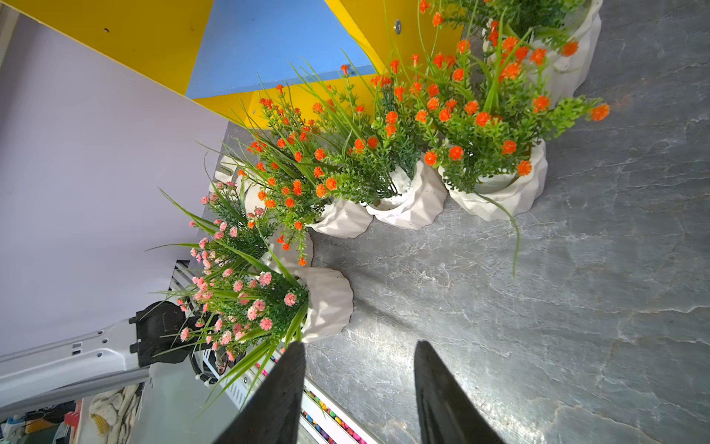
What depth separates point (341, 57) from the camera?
0.827 feet

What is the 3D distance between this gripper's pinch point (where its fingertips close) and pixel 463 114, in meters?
0.151

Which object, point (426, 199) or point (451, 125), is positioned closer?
point (451, 125)

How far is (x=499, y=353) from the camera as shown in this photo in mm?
253

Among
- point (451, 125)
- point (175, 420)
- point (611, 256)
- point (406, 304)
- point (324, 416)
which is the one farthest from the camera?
point (175, 420)

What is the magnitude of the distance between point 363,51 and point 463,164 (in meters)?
0.145

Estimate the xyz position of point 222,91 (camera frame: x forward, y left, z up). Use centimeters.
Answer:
(41.0, 22.1, 19.1)

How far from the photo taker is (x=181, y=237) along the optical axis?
0.695 metres

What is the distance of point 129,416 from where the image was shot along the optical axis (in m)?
0.689

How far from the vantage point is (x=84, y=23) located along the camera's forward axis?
1.271 feet

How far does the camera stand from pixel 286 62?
30.9 cm

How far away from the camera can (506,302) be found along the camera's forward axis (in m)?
0.257

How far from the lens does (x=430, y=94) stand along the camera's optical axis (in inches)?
7.24

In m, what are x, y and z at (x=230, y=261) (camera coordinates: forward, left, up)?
(0.301, 0.153, -0.052)

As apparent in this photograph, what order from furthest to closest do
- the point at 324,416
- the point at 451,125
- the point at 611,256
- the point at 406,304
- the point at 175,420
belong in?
the point at 175,420 → the point at 324,416 → the point at 406,304 → the point at 611,256 → the point at 451,125

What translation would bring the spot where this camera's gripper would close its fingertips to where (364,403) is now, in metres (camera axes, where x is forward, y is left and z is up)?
(0.230, -0.009, -0.177)

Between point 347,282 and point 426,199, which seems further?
point 347,282

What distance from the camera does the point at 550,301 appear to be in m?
0.238

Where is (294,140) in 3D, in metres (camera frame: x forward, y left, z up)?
(0.254, 0.063, 0.071)

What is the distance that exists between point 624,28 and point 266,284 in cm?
42.4

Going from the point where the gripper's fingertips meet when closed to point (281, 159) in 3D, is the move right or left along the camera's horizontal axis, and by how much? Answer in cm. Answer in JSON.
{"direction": "left", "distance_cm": 7.9}

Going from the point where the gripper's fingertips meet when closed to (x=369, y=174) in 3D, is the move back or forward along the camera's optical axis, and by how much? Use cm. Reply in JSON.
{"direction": "forward", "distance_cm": 12.6}

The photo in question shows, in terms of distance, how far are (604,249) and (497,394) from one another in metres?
0.162

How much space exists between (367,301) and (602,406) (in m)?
0.239

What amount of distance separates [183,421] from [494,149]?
0.767 metres

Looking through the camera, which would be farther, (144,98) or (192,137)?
(192,137)

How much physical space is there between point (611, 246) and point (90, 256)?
917mm
